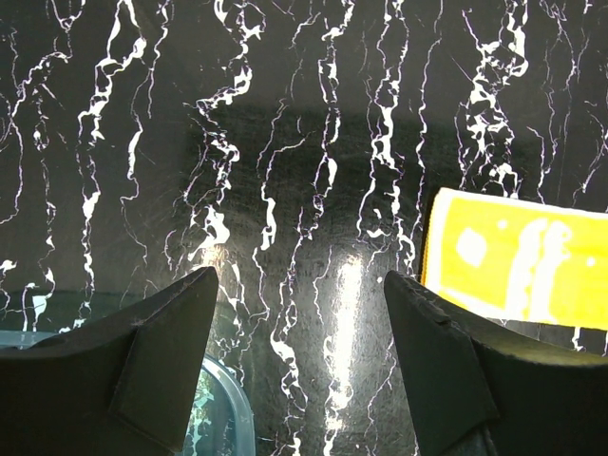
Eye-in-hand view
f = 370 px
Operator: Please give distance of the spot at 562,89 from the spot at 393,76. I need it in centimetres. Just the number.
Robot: 18.2
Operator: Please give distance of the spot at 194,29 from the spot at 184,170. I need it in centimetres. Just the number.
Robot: 14.0
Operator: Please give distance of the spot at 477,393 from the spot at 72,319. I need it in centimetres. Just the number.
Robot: 39.7
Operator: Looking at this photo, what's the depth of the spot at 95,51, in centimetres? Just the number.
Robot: 36.0
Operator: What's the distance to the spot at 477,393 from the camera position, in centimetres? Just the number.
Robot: 7.4
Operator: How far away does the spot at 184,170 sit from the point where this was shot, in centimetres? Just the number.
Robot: 36.7
